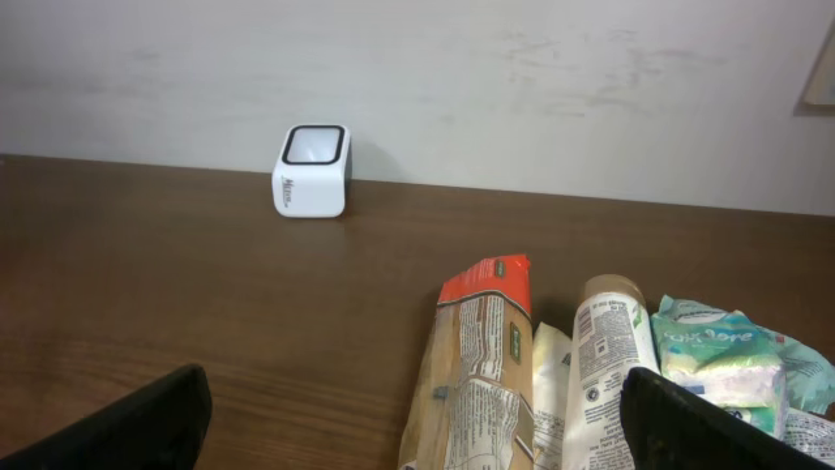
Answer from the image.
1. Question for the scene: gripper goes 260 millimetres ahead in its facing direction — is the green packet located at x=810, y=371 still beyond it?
No
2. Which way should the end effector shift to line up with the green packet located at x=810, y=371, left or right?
Right
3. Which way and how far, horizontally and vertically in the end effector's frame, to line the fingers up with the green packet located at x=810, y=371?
Right 253 millimetres; down 120 millimetres
